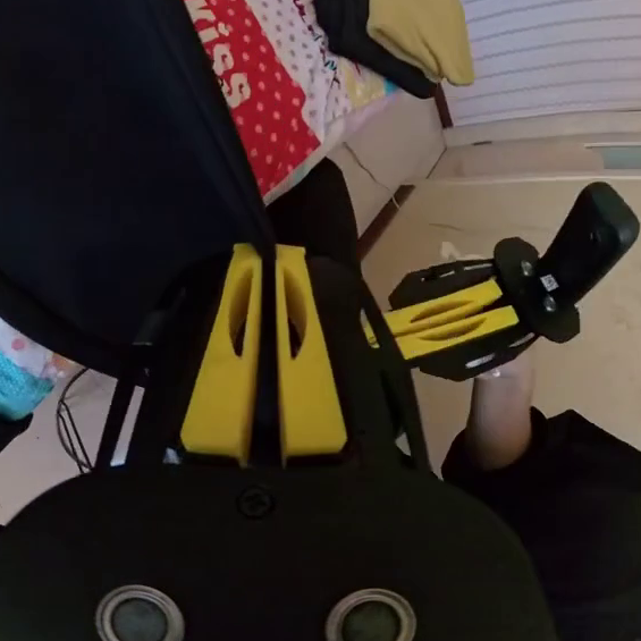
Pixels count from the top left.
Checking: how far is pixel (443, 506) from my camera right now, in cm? 5.6 centimeters
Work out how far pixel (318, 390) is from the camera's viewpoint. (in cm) 7.7 centimeters
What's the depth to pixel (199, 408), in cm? 7.0 centimeters
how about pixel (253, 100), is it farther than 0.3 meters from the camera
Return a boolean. false
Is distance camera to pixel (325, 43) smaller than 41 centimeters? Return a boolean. true
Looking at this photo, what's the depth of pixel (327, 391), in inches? 3.0 inches
